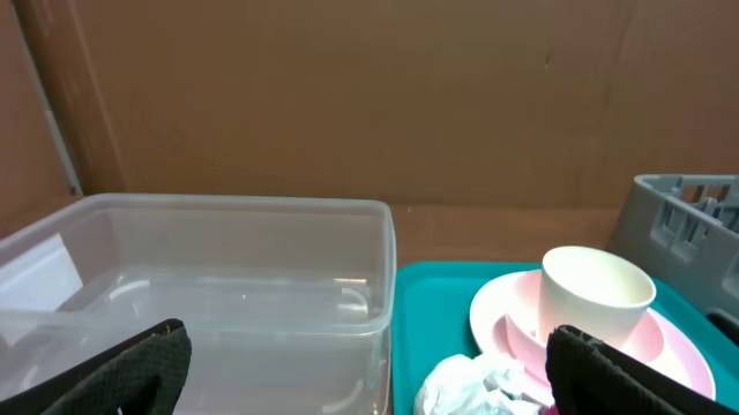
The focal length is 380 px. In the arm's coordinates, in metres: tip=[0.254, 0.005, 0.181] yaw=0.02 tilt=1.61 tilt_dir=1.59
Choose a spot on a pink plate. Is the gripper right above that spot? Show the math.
Pink plate: at (681, 363)
Spot straight below the gripper: below the picture
Gap right in the picture ≈ 0.256 m
Gap up in the picture ≈ 0.149 m
Picture right, in the arm's axes = (cos(yaw), sin(yaw)) = (cos(0.02), sin(0.02)) = (1.000, 0.020)
Picture up, in the arm's axes = (-sin(yaw), cos(yaw)) = (-0.020, 1.000)
Move = gap right * picture right + gap up * picture up = 0.256 * (1.000, 0.020) + 0.149 * (-0.020, 1.000) = (0.253, 0.154) m
New position = tip + move = (0.254, 0.005) + (0.253, 0.154) = (0.507, 0.159) m
Distance to move = sqrt(0.253^2 + 0.154^2) = 0.296 m
Lined up (within 0.02 m)? 0.296 >= 0.02, so no
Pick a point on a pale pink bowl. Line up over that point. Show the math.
Pale pink bowl: at (642, 346)
Spot straight below the gripper: below the picture
Gap right in the picture ≈ 0.217 m
Gap up in the picture ≈ 0.148 m
Picture right, in the arm's axes = (cos(yaw), sin(yaw)) = (cos(0.02), sin(0.02)) = (1.000, 0.020)
Picture up, in the arm's axes = (-sin(yaw), cos(yaw)) = (-0.020, 1.000)
Move = gap right * picture right + gap up * picture up = 0.217 * (1.000, 0.020) + 0.148 * (-0.020, 1.000) = (0.214, 0.152) m
New position = tip + move = (0.254, 0.005) + (0.214, 0.152) = (0.468, 0.157) m
Distance to move = sqrt(0.214^2 + 0.152^2) = 0.262 m
Lined up already (within 0.02 m)? 0.262 >= 0.02, so no
